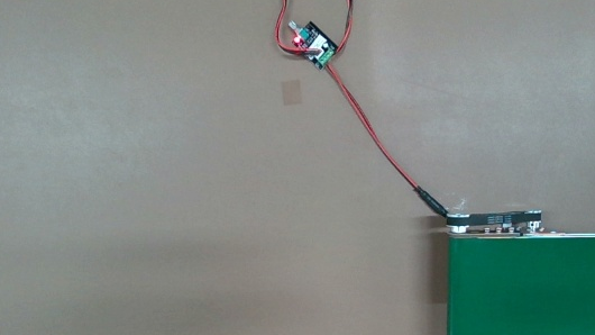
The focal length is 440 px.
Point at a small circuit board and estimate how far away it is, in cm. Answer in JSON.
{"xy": [308, 37], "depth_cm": 53.0}
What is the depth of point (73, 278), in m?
0.58
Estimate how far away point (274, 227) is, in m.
0.57
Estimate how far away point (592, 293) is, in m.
0.51
